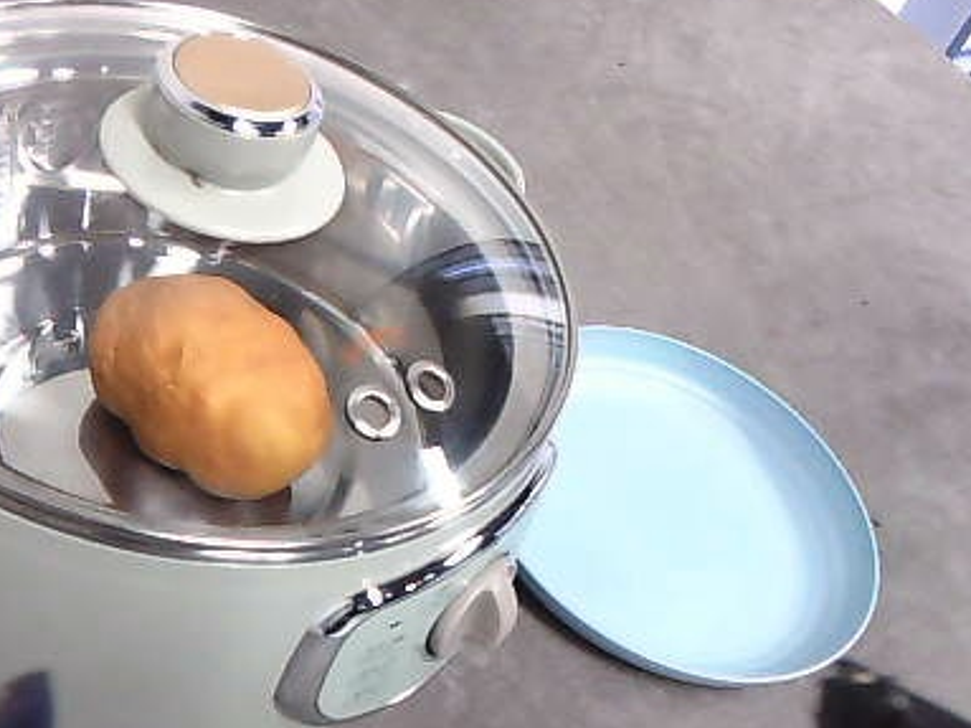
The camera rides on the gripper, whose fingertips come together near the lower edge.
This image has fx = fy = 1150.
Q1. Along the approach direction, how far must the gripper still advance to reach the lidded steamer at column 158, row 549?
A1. ~14.4 centimetres

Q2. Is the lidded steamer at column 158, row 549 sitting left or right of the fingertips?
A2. left

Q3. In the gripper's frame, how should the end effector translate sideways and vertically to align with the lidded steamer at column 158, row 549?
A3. 7.0 centimetres left, 4.6 centimetres down

